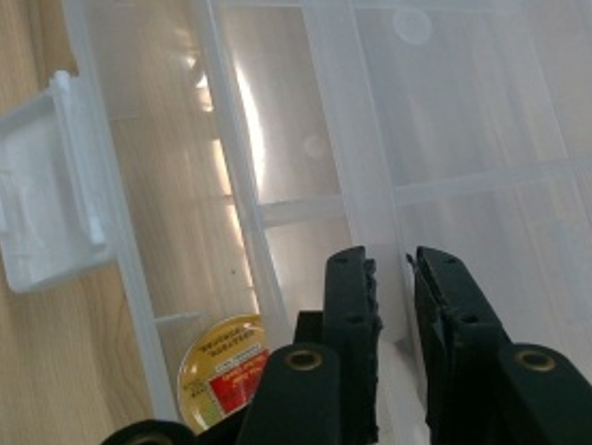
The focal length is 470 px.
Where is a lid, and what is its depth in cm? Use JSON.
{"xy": [37, 144], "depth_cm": 17.6}
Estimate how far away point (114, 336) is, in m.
0.233
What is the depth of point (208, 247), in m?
0.258
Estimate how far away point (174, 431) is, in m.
0.061
